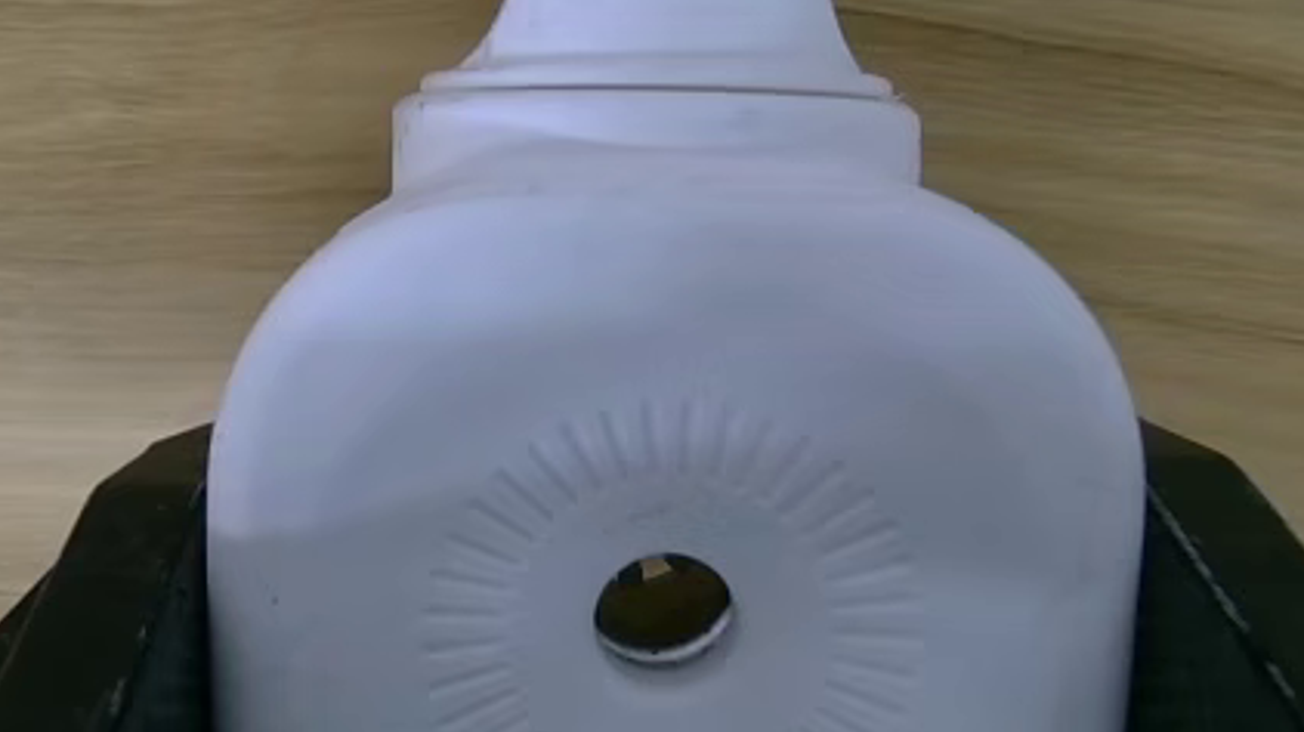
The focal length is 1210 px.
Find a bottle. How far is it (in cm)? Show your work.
Pixel: (675, 489)
Endpoints: (211, 467), (1141, 467)
Size in pixels = 1141 - 211 = 930 px
Physical size ≈ 5.6 cm
Depth = focal length · physical size / size in pixels = 1210 · 5.6 / 930 = 7.3 cm
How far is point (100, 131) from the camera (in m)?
0.107
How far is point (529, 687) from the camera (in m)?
0.072
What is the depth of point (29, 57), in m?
0.105
